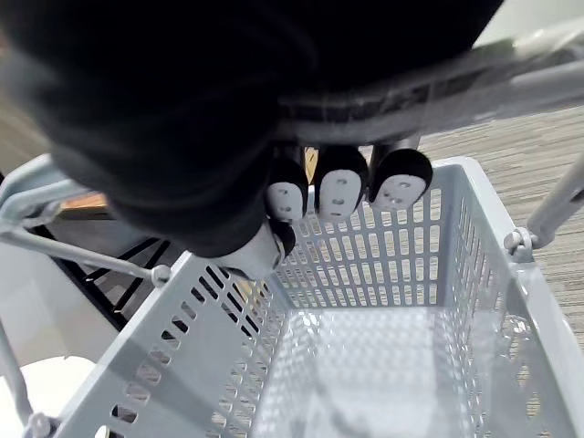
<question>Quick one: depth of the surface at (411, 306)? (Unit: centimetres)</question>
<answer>35.7 cm</answer>
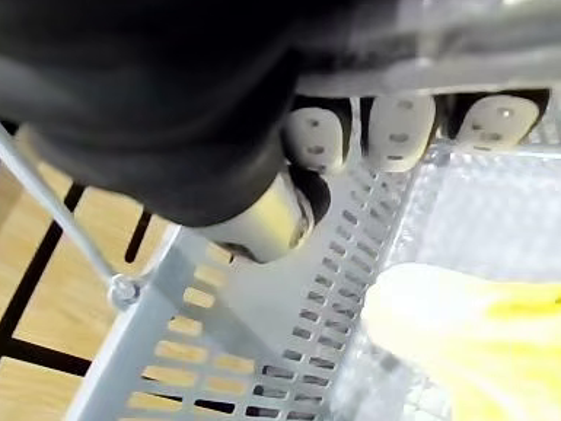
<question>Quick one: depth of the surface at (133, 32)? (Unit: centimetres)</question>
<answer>5.0 cm</answer>
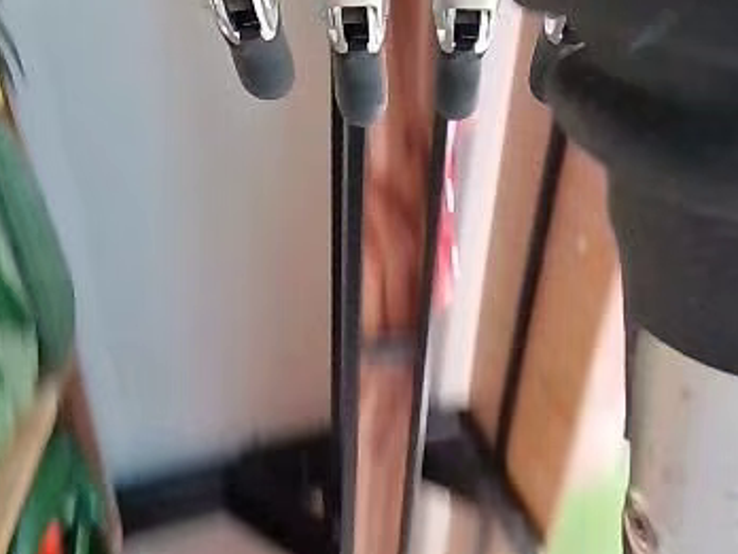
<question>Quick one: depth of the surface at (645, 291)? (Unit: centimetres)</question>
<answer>7.9 cm</answer>
